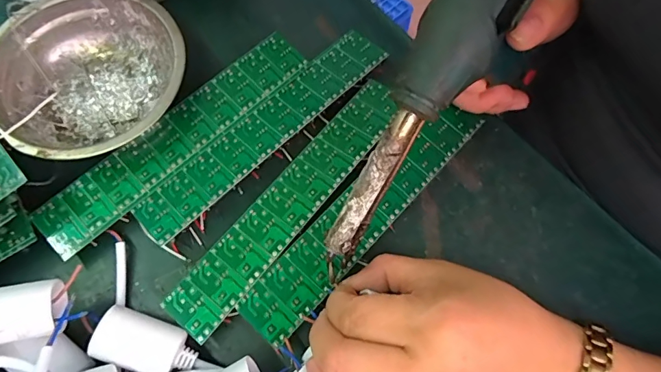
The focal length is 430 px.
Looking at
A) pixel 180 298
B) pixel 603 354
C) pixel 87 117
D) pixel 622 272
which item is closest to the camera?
pixel 603 354

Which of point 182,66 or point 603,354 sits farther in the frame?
point 182,66

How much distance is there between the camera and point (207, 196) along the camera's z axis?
27.0cm

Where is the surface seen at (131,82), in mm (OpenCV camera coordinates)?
(-147, -76, 315)

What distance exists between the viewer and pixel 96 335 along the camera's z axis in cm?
22.3

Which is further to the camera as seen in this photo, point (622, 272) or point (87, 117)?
point (87, 117)

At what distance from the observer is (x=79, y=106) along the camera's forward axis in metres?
0.31

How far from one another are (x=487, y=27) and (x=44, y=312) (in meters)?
0.26

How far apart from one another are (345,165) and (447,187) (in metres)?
0.07

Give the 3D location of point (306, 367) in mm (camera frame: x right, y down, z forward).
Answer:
(-12, 90, 213)

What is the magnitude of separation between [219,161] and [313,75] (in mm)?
93

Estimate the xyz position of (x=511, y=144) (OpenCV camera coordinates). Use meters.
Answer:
(0.129, -0.030, 0.305)

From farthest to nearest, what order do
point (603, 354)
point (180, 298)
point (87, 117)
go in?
point (87, 117) > point (180, 298) > point (603, 354)

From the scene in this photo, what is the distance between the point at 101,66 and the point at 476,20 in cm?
26.7

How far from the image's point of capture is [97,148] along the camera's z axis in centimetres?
25.7

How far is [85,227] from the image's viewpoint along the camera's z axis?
262mm

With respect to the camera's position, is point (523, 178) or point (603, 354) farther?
point (523, 178)

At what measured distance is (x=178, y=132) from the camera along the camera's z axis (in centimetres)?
28.7

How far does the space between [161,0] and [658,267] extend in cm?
40.9

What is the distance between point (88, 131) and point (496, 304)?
0.934 feet

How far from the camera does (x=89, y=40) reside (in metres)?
0.32

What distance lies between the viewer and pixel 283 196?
27.3 cm

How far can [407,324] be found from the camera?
188 millimetres
